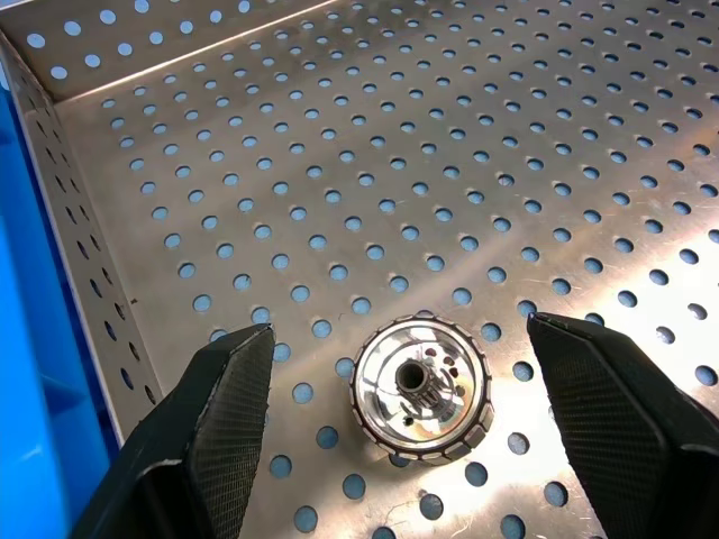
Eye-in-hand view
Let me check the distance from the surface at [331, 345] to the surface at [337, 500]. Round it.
5 centimetres

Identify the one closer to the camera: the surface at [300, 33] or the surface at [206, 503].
the surface at [206, 503]

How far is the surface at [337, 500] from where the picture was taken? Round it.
14 centimetres

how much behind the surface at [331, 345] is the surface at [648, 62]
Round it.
7 centimetres

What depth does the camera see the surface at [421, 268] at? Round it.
19 centimetres

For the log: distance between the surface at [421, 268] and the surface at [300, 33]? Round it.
17 centimetres

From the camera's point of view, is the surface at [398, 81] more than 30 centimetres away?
no

